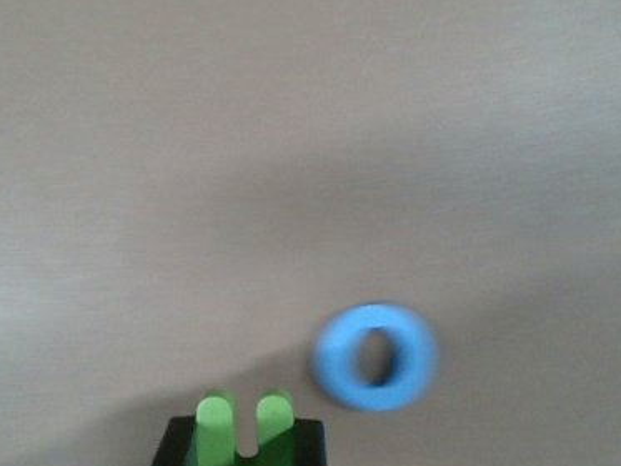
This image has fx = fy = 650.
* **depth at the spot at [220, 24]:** 0.200 metres
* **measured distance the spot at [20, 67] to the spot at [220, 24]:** 0.062 metres
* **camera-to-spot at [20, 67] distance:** 0.192 metres
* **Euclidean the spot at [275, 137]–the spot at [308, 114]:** 0.013 metres
